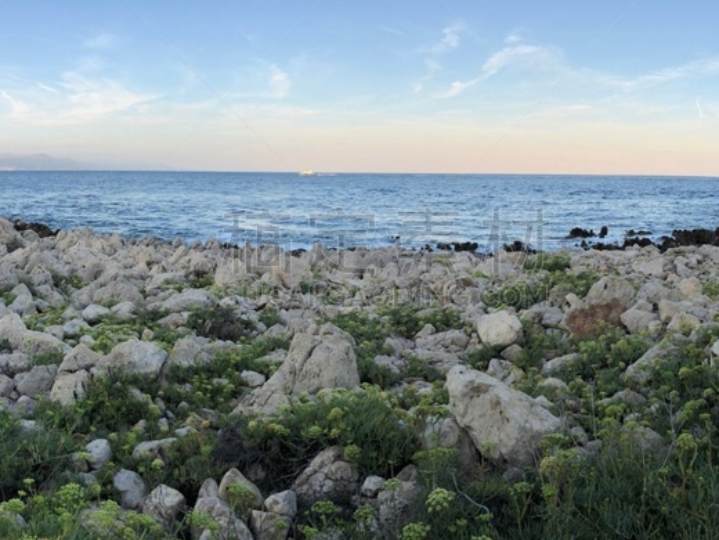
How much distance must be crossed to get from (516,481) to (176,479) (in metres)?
2.15

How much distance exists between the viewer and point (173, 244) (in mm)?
20042

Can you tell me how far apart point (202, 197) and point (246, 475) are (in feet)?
200

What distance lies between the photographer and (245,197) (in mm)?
65919

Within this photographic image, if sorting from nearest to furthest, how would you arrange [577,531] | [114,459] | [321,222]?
[577,531], [114,459], [321,222]

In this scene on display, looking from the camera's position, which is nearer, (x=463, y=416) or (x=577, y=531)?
(x=577, y=531)

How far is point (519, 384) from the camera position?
661cm

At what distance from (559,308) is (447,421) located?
5515 millimetres

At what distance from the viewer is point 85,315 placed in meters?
9.43

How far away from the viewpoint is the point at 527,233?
30.3 metres

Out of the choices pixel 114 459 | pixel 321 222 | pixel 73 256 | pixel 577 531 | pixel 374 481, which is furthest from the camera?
pixel 321 222

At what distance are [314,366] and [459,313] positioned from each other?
427 cm

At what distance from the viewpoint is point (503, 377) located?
7318 millimetres

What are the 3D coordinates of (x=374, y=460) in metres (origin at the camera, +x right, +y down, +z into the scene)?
(0.09, 1.20, 4.79)

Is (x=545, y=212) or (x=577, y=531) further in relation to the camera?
(x=545, y=212)

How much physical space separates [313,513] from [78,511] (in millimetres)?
1274

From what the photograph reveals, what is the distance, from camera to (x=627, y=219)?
40231 millimetres

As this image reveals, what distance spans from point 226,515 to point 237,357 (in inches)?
132

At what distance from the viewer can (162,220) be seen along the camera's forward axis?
36.6m

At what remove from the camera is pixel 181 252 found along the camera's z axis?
15.4 meters

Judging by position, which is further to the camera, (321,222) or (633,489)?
(321,222)

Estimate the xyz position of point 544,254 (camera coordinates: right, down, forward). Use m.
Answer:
(3.70, -0.32, 15.03)

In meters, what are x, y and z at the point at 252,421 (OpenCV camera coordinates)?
(-0.72, 1.02, 5.14)
